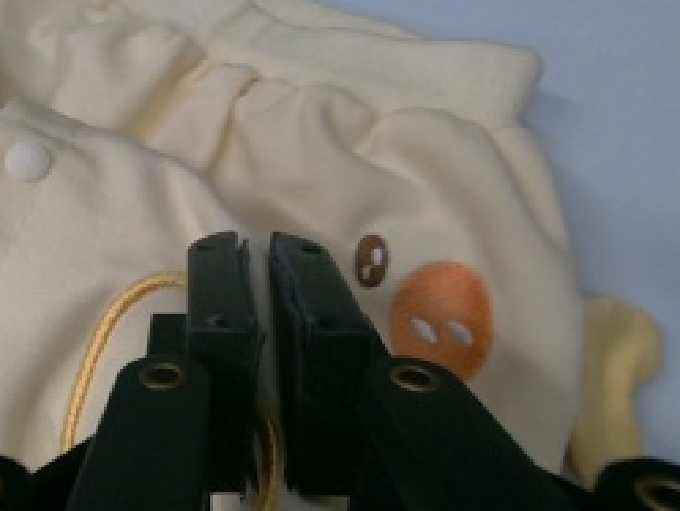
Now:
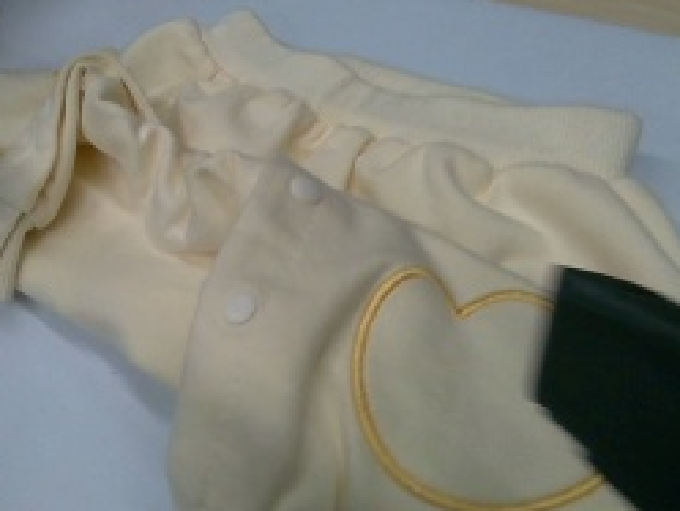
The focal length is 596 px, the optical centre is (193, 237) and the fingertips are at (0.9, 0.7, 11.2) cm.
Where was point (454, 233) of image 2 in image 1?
[319, 190]
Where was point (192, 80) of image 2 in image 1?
[79, 9]
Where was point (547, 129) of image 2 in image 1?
[439, 69]
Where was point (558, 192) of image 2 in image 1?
[437, 143]
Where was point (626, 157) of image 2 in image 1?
[519, 102]
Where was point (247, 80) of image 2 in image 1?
[138, 10]
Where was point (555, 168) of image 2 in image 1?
[438, 114]
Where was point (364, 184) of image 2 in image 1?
[239, 130]
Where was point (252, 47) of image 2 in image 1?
out of view
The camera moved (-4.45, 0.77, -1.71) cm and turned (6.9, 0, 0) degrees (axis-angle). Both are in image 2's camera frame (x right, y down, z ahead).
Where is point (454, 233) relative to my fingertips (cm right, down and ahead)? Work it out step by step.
Same point in image 1: (319, 190)
Lens distortion: small
Without the rotation = (319, 190) rotated by (-6.9, 0, 0) degrees = (319, 262)
Shift in x = 319 − 454 = -135 px
Pixels from centre = 319 − 193 = 126 px
Depth = (focal length × move right − pixels from centre × move ahead) / shift = (596 × (-4.45) − 126 × (-1.71)) / (-135) = (-2652.2 − (-215.46)) / (-135) = -2436.74 / (-135) = 18.0 cm
Right of the camera = (x − centre x) × depth / focal length = (454 − 193) × 18.0 / 596 = 7.9 cm
Down from the camera = (y − centre y) × depth / focal length = (233 − 237) × 18.0 / 596 = -0.1 cm
Offset = (right, down, depth) − fingertips = (7.9, -0.1, 18.0) − (0.9, 0.7, 11.2) = (7.0, -0.8, 6.8) cm
Between the fingers? no
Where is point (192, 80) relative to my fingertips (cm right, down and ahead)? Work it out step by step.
Same point in image 1: (79, 9)
Lens distortion: small
Without the rotation = (79, 9) rotated by (-6.9, 0, 0) degrees = (83, 88)
Shift in x = 83 − 192 = -109 px
Pixels from centre = 83 − 193 = -110 px
Depth = (focal length × move right − pixels from centre × move ahead) / shift = (596 × (-4.45) − (-110) × (-1.71)) / (-109) = (-2652.2 − 188.1) / (-109) = -2840.3 / (-109) = 26.1 cm
Right of the camera = (x − centre x) × depth / focal length = (192 − 193) × 26.1 / 596 = 0.0 cm
Down from the camera = (y − centre y) × depth / focal length = (80 − 237) × 26.1 / 596 = -6.9 cm
Offset = (right, down, depth) − fingertips = (0.0, -6.9, 26.1) − (0.9, 0.7, 11.2) = (-0.9, -7.6, 14.9) cm
Between the fingers? no
